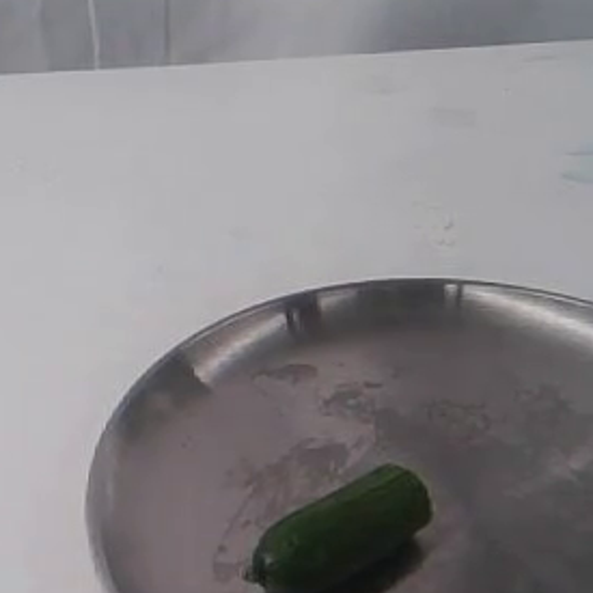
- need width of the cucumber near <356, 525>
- 2.5 centimetres
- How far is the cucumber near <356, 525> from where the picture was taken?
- 31.9 centimetres
